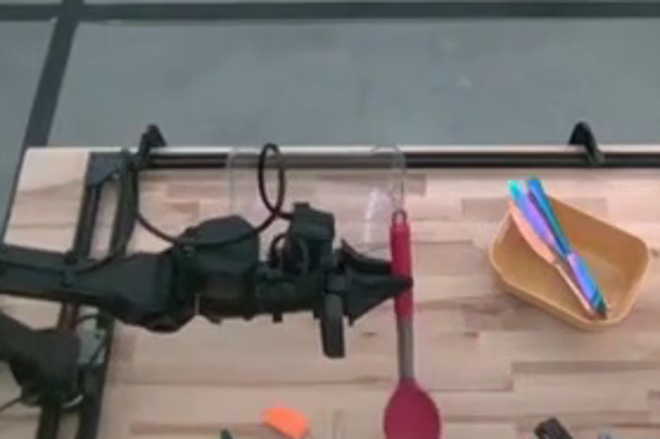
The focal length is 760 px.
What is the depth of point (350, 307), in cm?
75.3
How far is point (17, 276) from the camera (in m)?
0.688
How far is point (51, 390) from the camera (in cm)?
90.9
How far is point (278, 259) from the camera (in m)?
0.769
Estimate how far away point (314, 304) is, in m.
0.765
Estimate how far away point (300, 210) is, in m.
0.739
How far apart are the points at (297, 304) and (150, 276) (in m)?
0.147
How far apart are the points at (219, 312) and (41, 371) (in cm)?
27.8
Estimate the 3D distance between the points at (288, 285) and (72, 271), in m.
0.203
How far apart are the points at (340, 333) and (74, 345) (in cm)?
41.4
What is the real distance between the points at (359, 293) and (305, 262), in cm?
7.0
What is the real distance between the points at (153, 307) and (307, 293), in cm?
14.9
